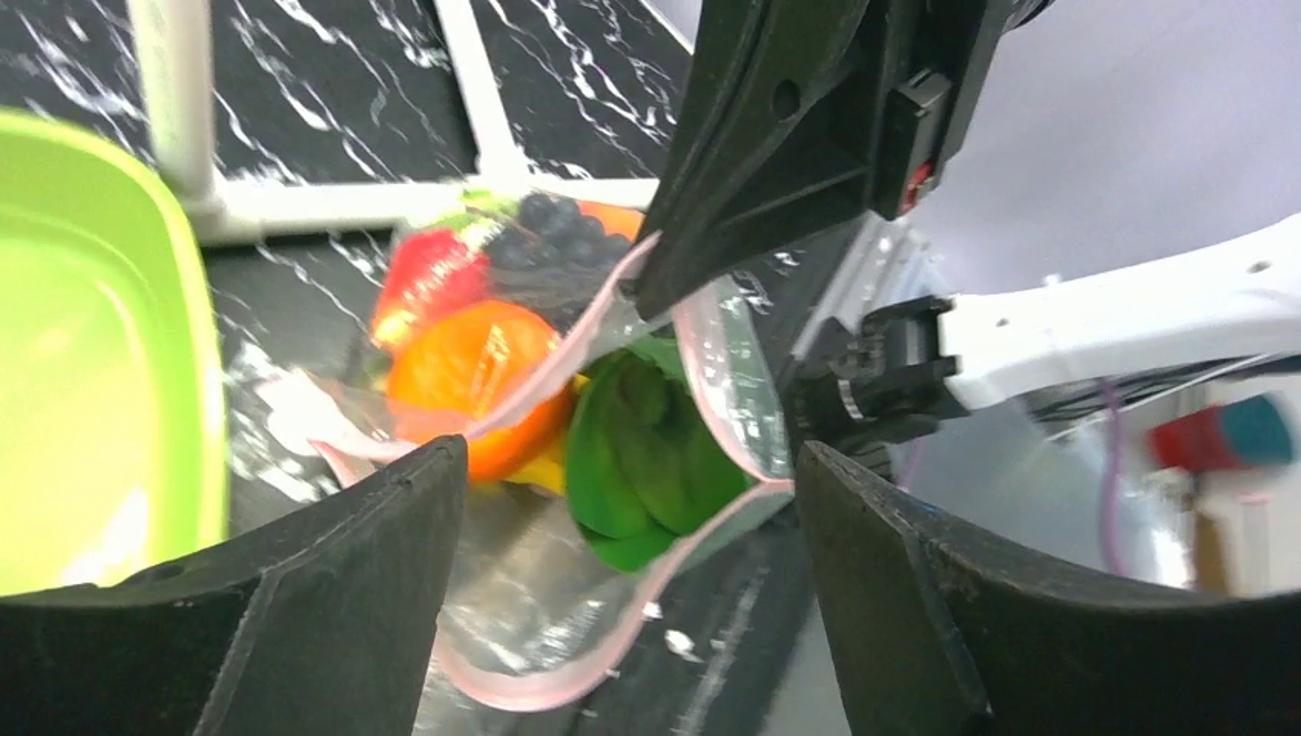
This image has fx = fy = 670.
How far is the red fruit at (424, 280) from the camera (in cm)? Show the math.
Real span: about 5.8 cm
Edge pixels: (374, 310), (476, 249)
Span in pixels = sqrt((476 - 374)^2 + (310 - 249)^2) = 119 px
Depth = focal length * real span / span in pixels = 670 * 5.8 / 119 = 32.7 cm
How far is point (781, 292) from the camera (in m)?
0.60
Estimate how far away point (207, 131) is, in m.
0.30
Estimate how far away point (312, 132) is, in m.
0.43
